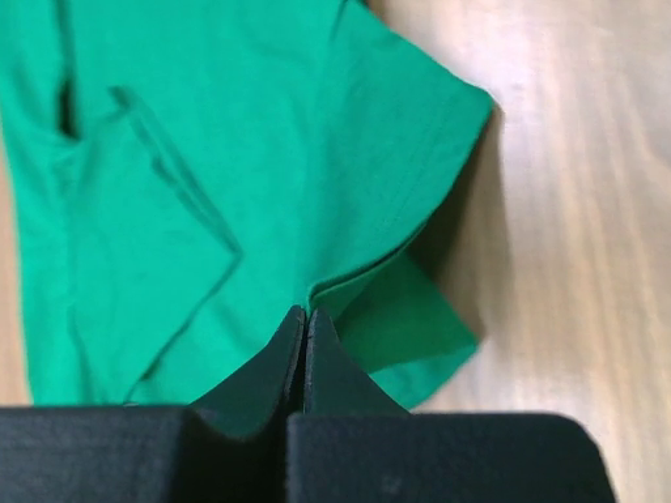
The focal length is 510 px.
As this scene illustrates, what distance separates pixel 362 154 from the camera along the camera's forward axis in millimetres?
253

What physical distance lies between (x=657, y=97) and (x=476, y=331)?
0.122 meters

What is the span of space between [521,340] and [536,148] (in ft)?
0.281

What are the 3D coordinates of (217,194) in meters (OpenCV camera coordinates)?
(-0.073, -0.036, 0.319)

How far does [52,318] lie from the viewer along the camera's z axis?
0.395m

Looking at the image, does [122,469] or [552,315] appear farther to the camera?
[552,315]

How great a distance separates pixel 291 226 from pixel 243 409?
0.218 metres

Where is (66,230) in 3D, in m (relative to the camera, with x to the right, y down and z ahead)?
(-0.208, -0.016, 0.391)

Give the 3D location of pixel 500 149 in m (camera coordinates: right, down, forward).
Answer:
(0.075, -0.047, 0.234)

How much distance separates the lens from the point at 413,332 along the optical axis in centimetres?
22.3

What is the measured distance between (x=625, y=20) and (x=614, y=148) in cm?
5.2

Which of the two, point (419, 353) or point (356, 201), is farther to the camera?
point (356, 201)

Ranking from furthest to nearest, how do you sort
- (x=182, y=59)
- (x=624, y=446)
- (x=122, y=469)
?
(x=182, y=59) > (x=624, y=446) > (x=122, y=469)

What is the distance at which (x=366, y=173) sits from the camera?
0.250 m

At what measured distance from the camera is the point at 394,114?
9.87 inches

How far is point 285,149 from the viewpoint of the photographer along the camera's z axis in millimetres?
294

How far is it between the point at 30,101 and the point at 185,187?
0.634ft

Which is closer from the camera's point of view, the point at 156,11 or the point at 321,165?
the point at 321,165

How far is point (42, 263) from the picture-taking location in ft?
1.333

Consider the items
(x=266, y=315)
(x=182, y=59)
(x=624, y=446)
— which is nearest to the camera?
(x=624, y=446)

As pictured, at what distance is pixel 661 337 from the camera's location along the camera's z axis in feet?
0.663

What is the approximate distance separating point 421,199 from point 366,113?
5.4 centimetres

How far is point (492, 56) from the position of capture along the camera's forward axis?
23.6 centimetres
